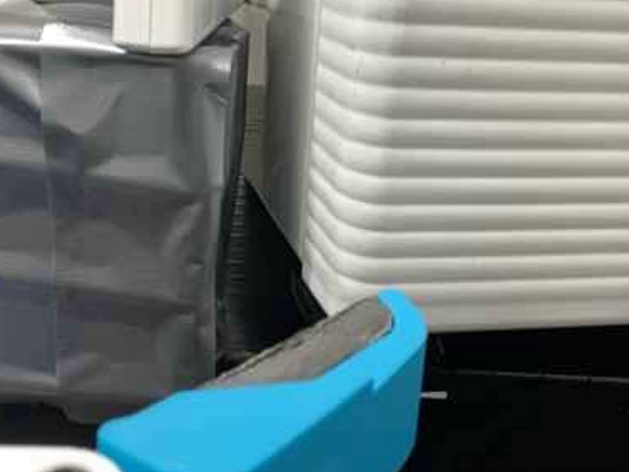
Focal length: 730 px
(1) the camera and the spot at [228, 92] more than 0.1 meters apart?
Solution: yes
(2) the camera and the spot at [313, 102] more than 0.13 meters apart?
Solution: yes
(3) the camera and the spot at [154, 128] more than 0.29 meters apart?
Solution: no
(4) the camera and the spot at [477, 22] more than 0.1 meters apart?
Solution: yes
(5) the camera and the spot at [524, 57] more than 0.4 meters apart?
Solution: no
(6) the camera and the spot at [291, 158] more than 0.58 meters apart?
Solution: no
